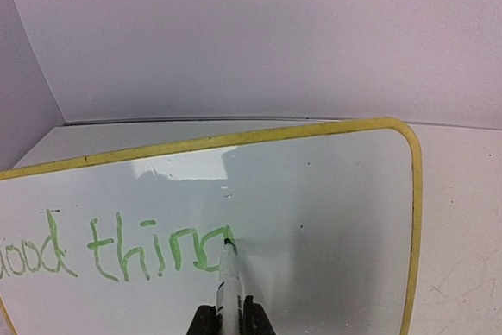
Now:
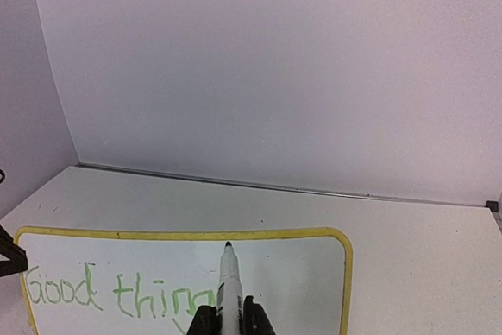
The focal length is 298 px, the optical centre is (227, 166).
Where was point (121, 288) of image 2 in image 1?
[97, 241]
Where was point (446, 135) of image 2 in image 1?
[468, 51]
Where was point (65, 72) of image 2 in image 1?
[40, 26]
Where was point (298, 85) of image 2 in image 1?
[299, 0]
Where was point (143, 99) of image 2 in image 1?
[126, 39]
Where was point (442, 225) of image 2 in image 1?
[473, 150]
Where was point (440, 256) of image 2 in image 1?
[478, 183]
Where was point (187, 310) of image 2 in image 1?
[194, 262]
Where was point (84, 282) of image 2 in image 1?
[50, 239]
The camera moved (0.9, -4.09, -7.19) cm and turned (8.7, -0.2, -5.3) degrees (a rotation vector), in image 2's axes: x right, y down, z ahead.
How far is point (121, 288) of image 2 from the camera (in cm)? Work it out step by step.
In image 1: (97, 241)
Lens distortion: too large to triangulate
Estimated depth ≈ 21.7 cm
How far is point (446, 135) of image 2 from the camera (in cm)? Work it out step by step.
In image 1: (468, 51)
Lens distortion: too large to triangulate
Estimated depth ≈ 45.1 cm
